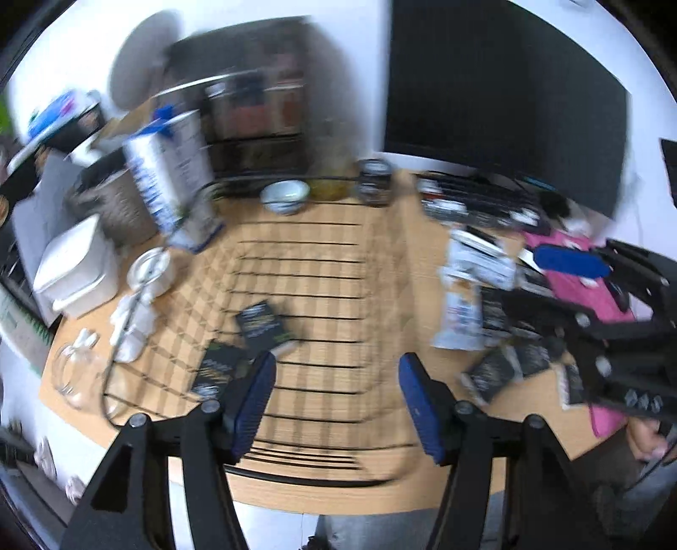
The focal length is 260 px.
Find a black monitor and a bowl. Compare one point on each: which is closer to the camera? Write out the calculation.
Black monitor: at (507, 93), depth: about 22.3 cm
Bowl: at (286, 195), depth: about 37.9 cm
Comparison: 22.3 < 37.9
Answer: black monitor
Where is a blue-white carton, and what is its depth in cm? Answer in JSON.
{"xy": [174, 178], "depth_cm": 24.7}
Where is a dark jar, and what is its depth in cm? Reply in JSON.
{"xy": [375, 182], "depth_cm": 38.1}
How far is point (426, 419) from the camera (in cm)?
7.5
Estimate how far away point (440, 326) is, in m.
0.284
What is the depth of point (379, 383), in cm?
24.5
